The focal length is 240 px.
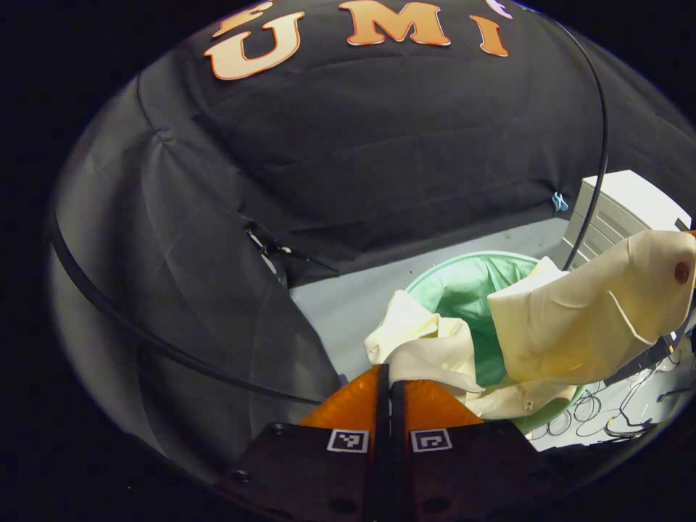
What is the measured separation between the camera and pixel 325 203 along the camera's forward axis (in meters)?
0.886

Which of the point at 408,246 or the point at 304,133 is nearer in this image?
the point at 304,133

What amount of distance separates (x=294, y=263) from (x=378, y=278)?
41.7 cm

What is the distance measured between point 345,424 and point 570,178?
124.9 centimetres

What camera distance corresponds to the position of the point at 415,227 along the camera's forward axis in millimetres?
991

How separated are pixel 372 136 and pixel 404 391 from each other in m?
0.805

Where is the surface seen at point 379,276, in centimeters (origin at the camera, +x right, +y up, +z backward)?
(15.6, -8.9, -114.7)

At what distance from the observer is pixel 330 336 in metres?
0.977

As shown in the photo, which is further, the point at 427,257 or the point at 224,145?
the point at 427,257

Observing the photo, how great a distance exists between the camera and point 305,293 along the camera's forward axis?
1.182 m

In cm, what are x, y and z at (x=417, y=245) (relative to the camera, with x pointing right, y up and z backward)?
(32.9, 8.6, -107.0)

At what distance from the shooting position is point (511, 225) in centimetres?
91.3

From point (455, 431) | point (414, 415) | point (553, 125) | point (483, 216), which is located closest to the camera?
point (455, 431)

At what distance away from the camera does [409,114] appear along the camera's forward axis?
0.605 metres

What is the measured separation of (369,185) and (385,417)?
858 mm

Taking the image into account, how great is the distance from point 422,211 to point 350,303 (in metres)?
0.576

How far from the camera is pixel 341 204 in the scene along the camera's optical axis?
0.897m

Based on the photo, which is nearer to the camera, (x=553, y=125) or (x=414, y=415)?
(x=414, y=415)

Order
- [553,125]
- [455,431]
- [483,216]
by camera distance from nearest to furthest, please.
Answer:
1. [455,431]
2. [553,125]
3. [483,216]

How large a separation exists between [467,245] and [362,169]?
2.183 ft

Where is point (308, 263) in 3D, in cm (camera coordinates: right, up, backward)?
(-19.4, -1.4, -112.0)

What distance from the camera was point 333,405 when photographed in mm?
97

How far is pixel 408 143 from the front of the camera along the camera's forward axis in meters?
0.691
